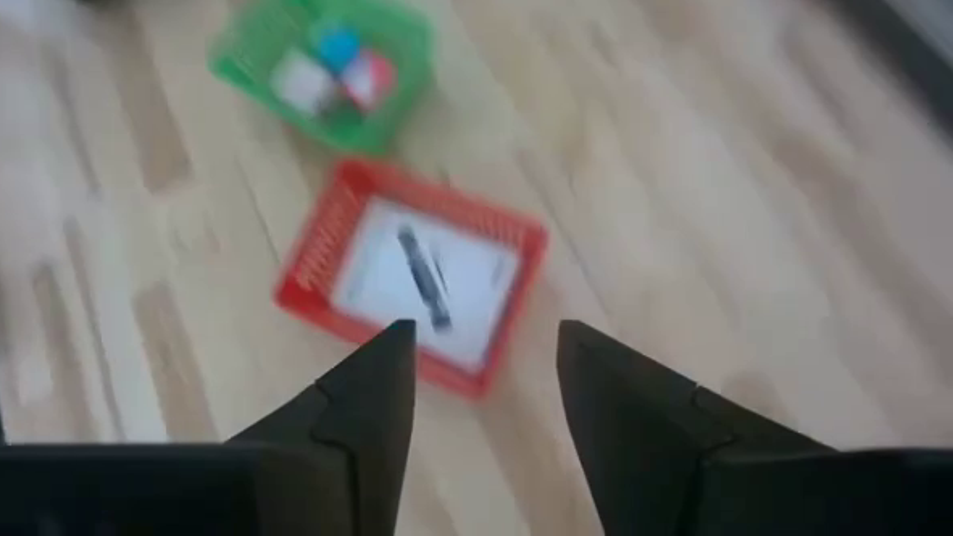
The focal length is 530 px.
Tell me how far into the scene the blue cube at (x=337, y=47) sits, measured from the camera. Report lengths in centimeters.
Roughly 40.7 centimeters.
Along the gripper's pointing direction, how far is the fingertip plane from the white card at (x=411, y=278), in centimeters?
24.5 centimeters along the approach axis.
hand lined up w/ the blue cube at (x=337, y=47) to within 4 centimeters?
No.
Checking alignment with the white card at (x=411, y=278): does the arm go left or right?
The answer is left.
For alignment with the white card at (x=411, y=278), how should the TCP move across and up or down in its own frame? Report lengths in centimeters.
Shift 3.0 centimeters to the left and 9.5 centimeters down.
